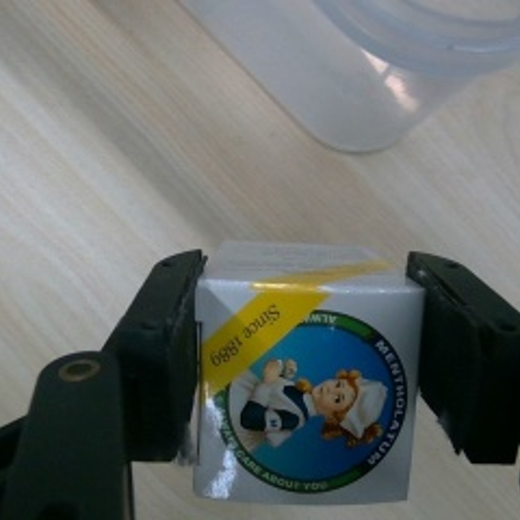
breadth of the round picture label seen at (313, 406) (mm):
34
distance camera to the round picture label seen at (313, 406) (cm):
8.3
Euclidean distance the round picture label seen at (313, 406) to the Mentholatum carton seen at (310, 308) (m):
0.018
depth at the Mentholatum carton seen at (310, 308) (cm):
8.1
